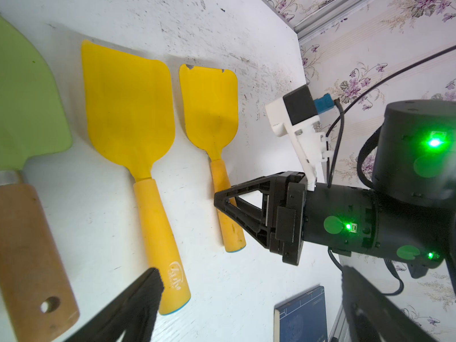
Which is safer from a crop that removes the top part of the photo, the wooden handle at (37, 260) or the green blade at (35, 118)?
The wooden handle.
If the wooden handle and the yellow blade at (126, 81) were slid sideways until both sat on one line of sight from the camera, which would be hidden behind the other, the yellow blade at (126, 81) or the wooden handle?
The yellow blade.
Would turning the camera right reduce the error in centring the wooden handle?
No.
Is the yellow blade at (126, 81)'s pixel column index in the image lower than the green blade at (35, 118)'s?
No.
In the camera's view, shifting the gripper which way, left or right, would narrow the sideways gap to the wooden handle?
Left.
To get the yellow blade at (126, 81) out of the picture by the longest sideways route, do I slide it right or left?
Right.
